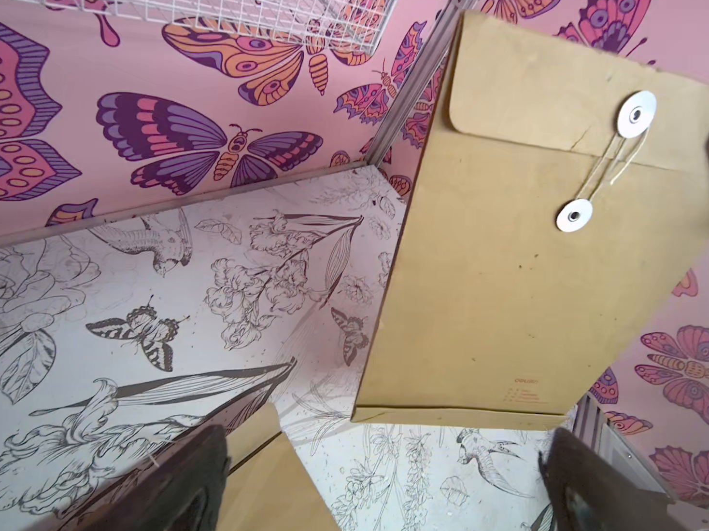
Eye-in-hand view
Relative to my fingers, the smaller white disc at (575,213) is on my right.
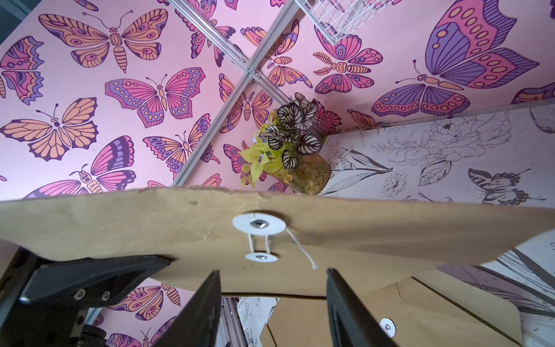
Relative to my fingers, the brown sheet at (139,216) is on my left.
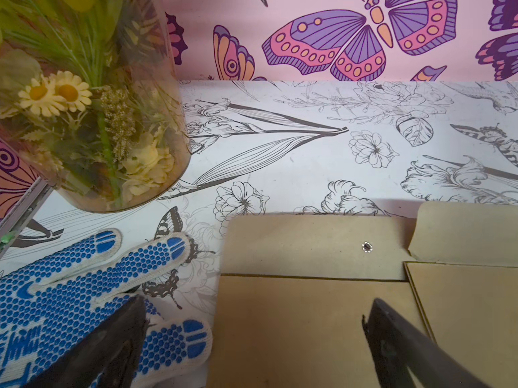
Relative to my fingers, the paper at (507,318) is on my right.
